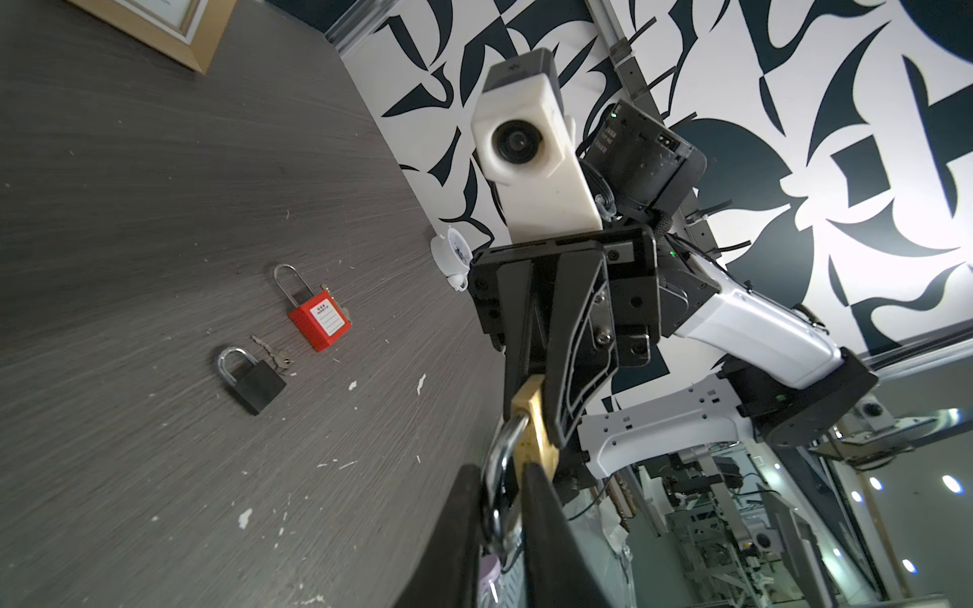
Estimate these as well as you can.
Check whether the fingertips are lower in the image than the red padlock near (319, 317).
Yes.
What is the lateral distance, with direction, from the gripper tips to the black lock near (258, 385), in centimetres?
19 centimetres to the left or so.
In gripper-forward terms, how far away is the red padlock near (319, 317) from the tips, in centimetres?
Roughly 23 centimetres ahead of the tips.
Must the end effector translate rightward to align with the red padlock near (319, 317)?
no
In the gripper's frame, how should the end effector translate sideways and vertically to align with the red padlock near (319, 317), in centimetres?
Move the gripper 17 centimetres to the left and 8 centimetres down.
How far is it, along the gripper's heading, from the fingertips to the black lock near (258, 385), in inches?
6 inches more.
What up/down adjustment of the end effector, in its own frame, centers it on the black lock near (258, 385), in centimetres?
The gripper's vertical error to the black lock near (258, 385), expressed in its own frame, is 9 centimetres down.
